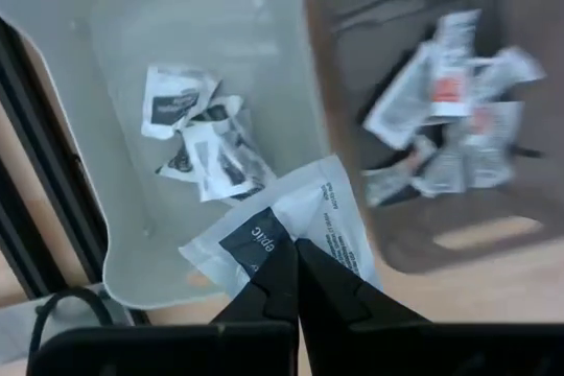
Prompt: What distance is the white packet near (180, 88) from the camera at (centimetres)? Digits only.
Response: 23.3

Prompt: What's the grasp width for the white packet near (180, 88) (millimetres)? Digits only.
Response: 42

